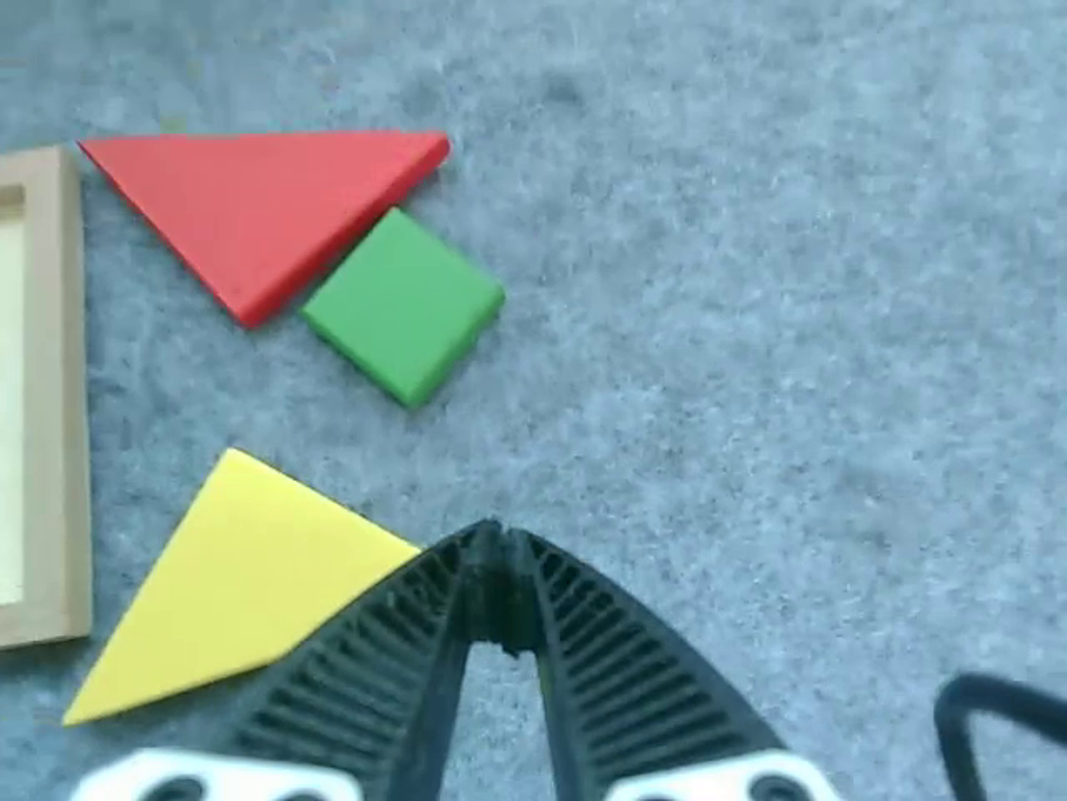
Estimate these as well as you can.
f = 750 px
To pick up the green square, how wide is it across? 3.7 centimeters
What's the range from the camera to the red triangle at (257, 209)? 18.6 centimeters
